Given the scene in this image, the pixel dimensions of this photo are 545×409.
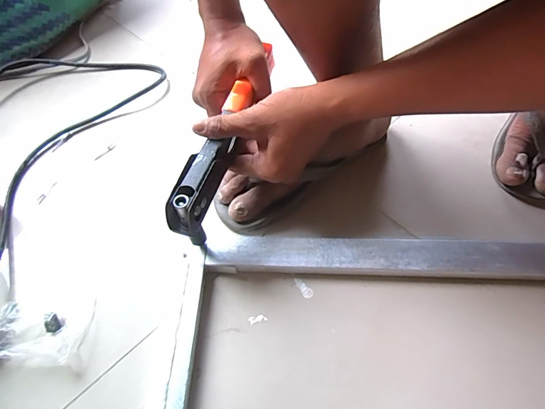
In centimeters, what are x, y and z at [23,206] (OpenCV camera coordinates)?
(-31.1, 0.3, 44.7)

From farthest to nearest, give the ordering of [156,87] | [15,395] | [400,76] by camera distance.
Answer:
[156,87] → [15,395] → [400,76]

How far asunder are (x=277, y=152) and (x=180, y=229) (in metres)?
0.116

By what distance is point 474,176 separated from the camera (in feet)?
1.525

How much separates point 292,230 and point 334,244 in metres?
0.055

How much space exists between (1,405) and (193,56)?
0.528 metres

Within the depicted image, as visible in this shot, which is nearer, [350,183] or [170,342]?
[170,342]

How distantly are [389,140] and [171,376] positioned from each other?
0.376 metres

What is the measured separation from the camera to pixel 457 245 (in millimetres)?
391

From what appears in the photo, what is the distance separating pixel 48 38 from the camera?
0.609 m

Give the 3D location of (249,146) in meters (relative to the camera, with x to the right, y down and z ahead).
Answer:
(-0.024, -0.060, 0.383)

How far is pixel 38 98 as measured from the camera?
563mm

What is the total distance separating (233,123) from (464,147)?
31.1 cm

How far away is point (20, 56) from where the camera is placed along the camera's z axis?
0.594 meters

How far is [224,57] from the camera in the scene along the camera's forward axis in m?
0.386

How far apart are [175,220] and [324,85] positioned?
6.99 inches

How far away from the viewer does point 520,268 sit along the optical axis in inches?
14.84

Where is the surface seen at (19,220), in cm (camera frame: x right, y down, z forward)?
(-30.8, 2.0, 43.5)

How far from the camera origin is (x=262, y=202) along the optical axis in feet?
1.370

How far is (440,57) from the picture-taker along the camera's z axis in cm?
25.4

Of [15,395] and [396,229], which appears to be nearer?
[15,395]

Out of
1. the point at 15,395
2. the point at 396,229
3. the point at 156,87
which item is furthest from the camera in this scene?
the point at 156,87

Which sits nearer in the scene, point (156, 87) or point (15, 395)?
point (15, 395)
